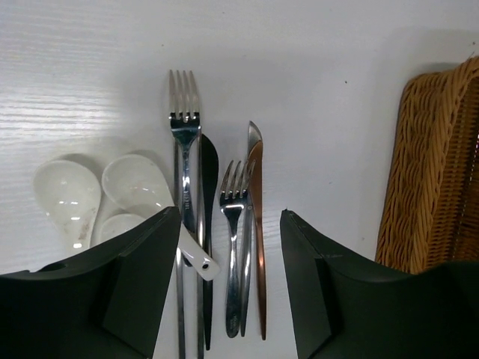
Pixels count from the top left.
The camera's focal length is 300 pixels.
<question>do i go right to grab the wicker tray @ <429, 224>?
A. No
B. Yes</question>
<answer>B.</answer>
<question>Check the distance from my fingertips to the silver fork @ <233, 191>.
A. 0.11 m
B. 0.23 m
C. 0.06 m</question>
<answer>A.</answer>
